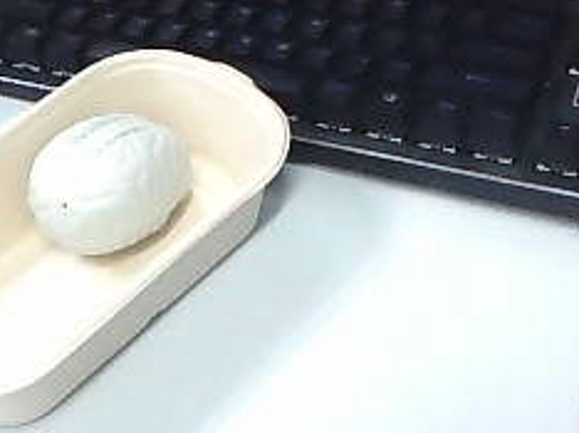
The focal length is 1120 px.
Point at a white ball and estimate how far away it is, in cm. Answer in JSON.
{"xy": [110, 179], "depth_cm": 45.6}
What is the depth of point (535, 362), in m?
0.424
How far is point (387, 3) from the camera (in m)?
0.528
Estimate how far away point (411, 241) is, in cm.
47.6
